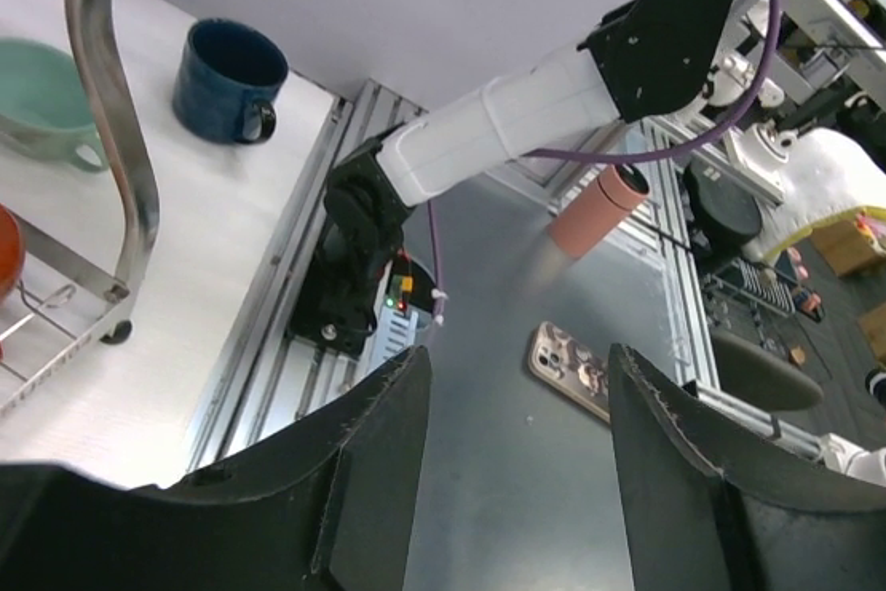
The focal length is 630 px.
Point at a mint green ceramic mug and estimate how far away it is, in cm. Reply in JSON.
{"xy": [42, 107], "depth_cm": 49.9}
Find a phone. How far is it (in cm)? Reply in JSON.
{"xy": [562, 363], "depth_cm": 70.0}
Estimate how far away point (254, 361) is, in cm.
51.1
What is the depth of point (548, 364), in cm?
68.8
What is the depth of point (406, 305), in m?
0.637
